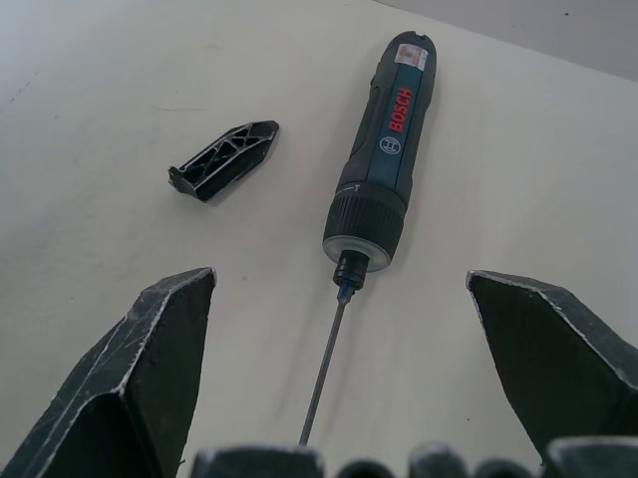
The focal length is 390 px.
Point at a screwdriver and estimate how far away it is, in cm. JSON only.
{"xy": [364, 224], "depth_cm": 18.3}
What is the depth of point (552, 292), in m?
0.074
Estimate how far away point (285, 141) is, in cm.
23.8
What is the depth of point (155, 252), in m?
0.206
